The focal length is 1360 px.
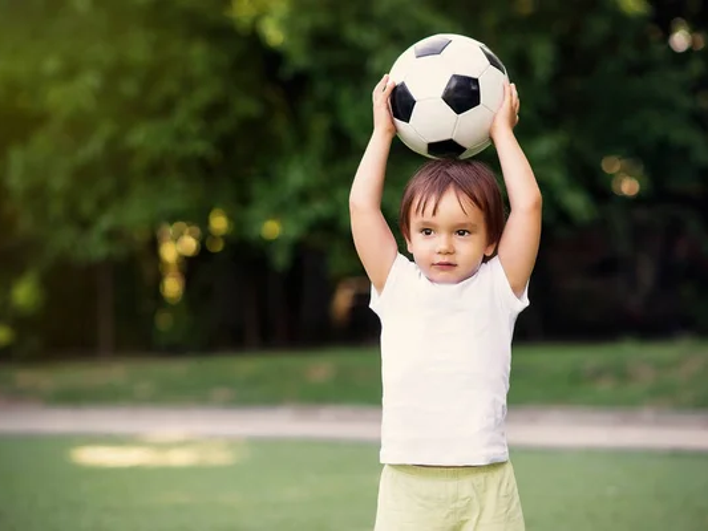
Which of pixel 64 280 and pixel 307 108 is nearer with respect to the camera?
pixel 307 108

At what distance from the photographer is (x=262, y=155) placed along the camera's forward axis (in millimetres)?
18391

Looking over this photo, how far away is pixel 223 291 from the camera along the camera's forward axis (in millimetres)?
21902

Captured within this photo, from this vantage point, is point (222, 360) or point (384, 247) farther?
point (222, 360)

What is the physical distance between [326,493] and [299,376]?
6969mm

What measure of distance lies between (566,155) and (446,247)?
1518 centimetres

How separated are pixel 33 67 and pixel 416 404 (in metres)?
15.8

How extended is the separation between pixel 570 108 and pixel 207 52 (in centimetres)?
525

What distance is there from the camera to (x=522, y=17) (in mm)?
17693

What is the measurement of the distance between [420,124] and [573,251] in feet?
63.9

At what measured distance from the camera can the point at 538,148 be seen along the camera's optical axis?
16.7 meters

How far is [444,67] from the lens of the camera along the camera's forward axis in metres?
4.61

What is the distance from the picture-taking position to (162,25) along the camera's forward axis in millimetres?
18126

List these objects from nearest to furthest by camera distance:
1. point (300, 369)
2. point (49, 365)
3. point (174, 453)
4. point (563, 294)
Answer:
1. point (174, 453)
2. point (300, 369)
3. point (49, 365)
4. point (563, 294)

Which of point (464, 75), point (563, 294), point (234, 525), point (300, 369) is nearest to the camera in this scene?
point (464, 75)

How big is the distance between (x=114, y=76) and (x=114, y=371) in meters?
3.97

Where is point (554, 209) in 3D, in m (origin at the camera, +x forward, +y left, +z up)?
(17.89, -2.64, 0.74)

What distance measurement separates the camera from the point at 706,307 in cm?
2254

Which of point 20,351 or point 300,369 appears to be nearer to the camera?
point 300,369

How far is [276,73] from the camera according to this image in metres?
19.0

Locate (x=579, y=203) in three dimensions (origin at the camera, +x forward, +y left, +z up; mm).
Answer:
(16858, -2804, 767)

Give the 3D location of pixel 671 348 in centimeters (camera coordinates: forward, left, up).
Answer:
(1599, -374, -98)

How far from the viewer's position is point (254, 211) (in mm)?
17361
